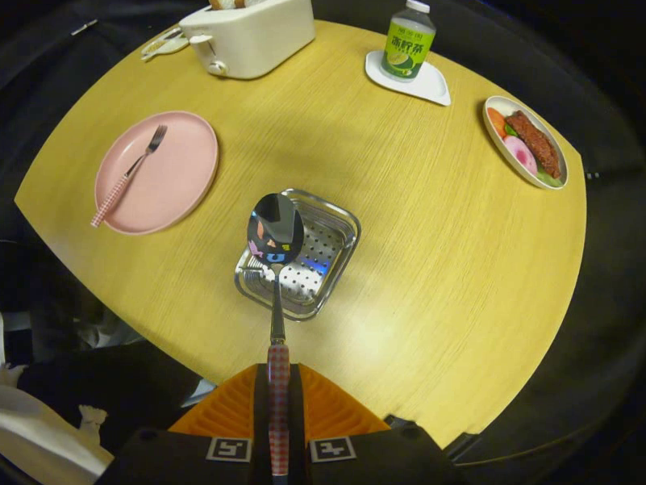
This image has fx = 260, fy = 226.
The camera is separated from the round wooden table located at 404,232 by 301 millimeters.
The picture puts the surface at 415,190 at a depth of 310 millimeters.
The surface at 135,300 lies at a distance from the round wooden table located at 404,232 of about 353 millimeters.
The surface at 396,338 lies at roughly 280 millimeters from the camera.
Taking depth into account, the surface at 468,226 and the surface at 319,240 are 195 millimeters apart.
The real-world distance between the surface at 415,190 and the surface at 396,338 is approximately 202 millimeters.
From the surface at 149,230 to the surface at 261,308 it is 173 millimeters.
